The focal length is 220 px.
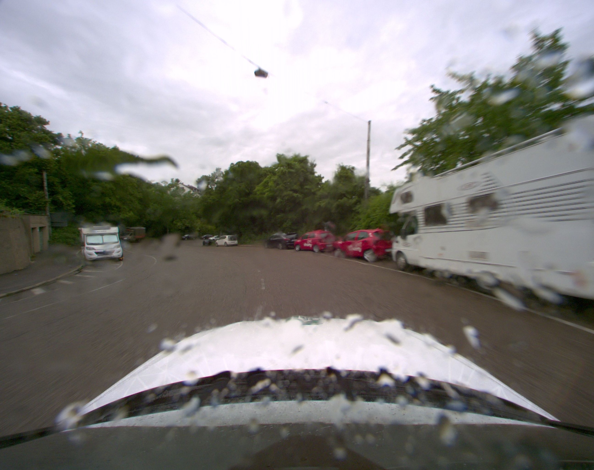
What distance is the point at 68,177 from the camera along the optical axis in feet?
111

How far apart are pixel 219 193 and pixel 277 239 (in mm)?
19051

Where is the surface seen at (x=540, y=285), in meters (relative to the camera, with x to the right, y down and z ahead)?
(4.10, 0.87, 3.81)

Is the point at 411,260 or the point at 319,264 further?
the point at 319,264

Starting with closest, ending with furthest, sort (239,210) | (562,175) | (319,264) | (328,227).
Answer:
1. (562,175)
2. (319,264)
3. (328,227)
4. (239,210)

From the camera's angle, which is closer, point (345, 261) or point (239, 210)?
point (345, 261)

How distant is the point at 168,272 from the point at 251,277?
188 inches

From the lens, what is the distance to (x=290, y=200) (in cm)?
2416

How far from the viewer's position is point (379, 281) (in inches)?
256

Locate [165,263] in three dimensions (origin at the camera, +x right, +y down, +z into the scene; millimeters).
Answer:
(-8473, 1806, 13866)

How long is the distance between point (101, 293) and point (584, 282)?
35.7 ft

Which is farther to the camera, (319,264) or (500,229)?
(319,264)

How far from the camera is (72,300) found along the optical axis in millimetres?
6185

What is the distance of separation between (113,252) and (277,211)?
69.1ft

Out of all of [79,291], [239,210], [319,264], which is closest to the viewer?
[79,291]

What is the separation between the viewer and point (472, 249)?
4998mm

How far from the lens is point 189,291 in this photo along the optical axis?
6486mm

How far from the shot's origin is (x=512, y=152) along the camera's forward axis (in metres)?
4.09

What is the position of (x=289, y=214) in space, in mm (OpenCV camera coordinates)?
(-1277, -2091, 25041)

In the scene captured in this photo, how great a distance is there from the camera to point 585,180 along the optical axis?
126 inches

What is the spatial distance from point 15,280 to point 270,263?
35.8ft

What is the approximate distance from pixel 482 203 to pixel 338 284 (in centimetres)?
390

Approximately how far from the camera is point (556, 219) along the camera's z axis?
11.6 ft
